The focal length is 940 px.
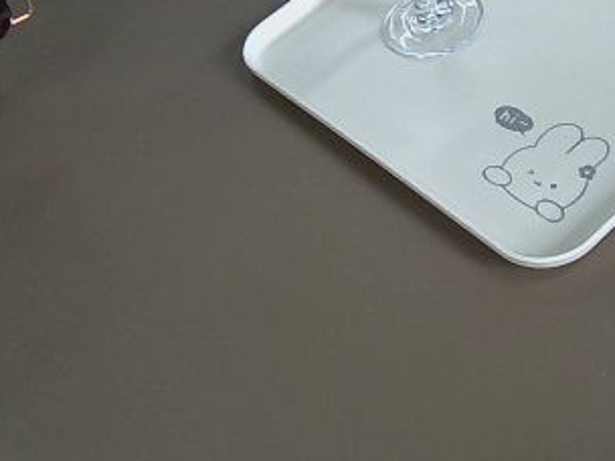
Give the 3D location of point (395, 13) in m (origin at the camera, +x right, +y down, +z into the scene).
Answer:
(0.061, -0.151, 0.645)

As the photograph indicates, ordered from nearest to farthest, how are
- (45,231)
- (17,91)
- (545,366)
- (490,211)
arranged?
(545,366) < (490,211) < (45,231) < (17,91)

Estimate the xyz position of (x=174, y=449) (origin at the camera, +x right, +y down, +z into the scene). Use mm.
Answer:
(-66, 112, 491)

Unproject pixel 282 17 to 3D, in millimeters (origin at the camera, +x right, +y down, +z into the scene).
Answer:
(-17, -152, 669)

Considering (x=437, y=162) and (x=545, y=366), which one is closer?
(x=545, y=366)

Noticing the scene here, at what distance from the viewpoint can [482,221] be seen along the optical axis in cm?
51.4

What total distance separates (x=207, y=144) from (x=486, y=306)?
234 millimetres

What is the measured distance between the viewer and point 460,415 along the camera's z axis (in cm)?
45.0

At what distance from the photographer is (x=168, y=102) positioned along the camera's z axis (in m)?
0.67

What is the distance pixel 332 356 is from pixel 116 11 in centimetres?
38.7

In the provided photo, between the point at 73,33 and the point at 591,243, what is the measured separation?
1.502 feet

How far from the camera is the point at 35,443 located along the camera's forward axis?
1.710 feet

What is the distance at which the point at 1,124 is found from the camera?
2.317 feet

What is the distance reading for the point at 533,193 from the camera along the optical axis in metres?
0.51

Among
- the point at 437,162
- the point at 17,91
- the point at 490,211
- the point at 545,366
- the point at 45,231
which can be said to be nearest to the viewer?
the point at 545,366

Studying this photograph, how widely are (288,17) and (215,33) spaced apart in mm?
60

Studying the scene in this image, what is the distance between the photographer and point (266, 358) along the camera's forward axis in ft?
1.66

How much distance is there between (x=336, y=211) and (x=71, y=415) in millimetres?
183

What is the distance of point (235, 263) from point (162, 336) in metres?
0.06

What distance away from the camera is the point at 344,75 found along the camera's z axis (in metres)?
0.62

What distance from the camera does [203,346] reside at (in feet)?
1.72

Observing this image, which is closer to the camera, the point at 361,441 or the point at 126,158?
the point at 361,441

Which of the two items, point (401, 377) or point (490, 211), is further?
point (490, 211)
